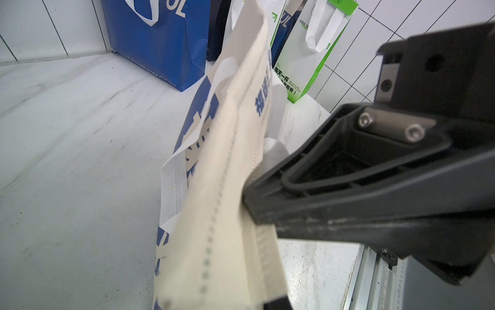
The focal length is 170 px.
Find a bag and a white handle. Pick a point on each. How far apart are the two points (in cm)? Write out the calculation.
Bag: at (152, 37), depth ≈ 35.3 cm
White handle: at (315, 46), depth ≈ 45.1 cm
Offset in the image plane ≈ 36.7 cm
Depth offset = 45.1 − 35.3 = 9.8 cm
Straight-line distance = √(offset in the image plane² + depth offset²) = √(36.7² + 9.8²) = 38.0 cm
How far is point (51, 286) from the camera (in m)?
0.189
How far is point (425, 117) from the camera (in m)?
0.066
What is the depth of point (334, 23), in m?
0.427
